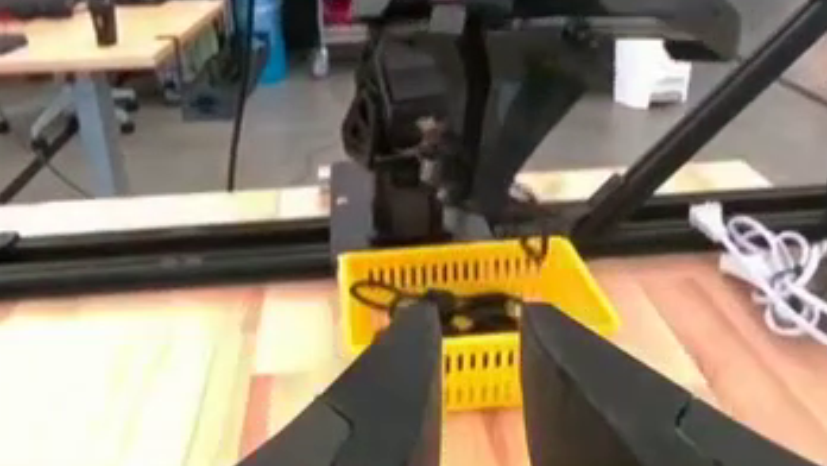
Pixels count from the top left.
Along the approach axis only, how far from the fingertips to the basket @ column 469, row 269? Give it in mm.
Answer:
About 377 millimeters.
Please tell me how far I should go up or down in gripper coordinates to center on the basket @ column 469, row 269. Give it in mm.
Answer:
160 millimeters down.
